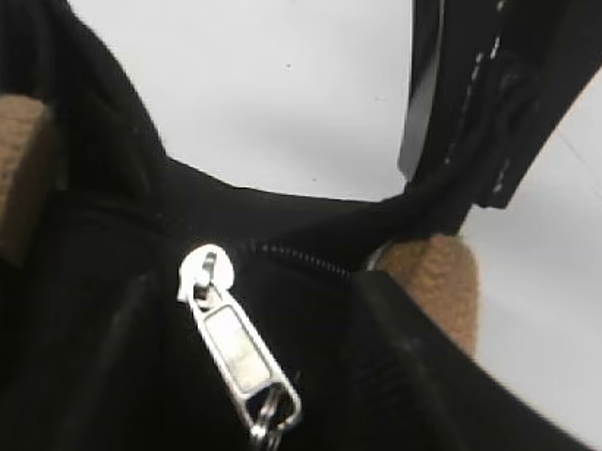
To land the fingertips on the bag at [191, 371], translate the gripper 11 mm to the left, 6 mm down and 1 mm back.
